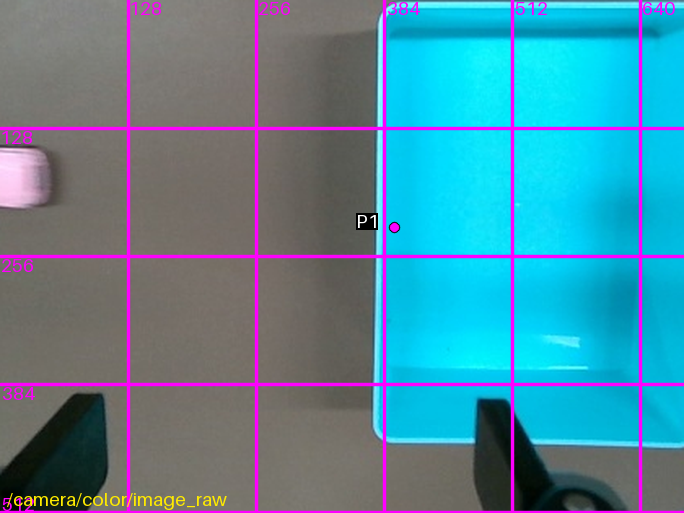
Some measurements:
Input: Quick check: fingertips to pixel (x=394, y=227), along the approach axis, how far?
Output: around 0.329 m
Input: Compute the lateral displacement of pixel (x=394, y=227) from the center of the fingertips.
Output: right 0.058 m
